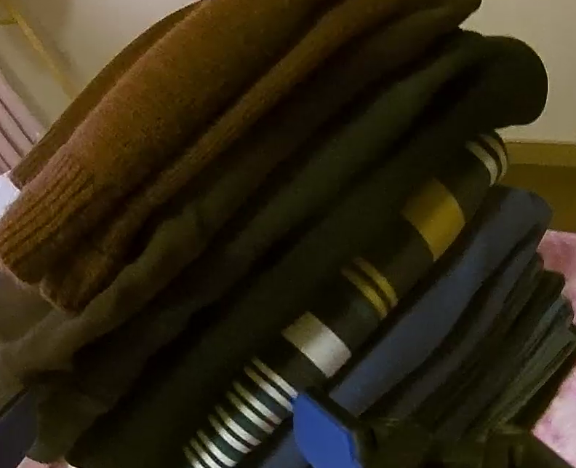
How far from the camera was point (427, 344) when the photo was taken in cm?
30.8

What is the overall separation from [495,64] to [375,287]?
14.3 centimetres

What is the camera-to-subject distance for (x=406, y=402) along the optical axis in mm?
323

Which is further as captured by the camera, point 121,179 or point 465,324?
point 465,324

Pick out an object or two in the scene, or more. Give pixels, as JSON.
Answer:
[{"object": "folded brown knit sweater", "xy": [212, 89]}]

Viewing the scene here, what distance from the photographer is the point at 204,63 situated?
0.20 meters

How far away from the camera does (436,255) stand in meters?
0.30

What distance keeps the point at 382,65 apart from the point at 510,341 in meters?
0.25

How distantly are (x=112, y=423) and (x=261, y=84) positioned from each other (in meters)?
0.17

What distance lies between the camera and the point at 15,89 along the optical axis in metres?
1.26

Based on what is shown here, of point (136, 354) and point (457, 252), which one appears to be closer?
point (136, 354)

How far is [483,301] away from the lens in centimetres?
34.1

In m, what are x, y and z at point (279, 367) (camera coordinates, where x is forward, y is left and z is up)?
(0.257, 0.003, -0.064)

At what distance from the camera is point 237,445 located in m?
0.25

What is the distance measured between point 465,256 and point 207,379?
0.578 feet

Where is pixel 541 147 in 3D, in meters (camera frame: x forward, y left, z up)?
(1.524, -0.791, 0.274)

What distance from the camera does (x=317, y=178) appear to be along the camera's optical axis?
0.778ft
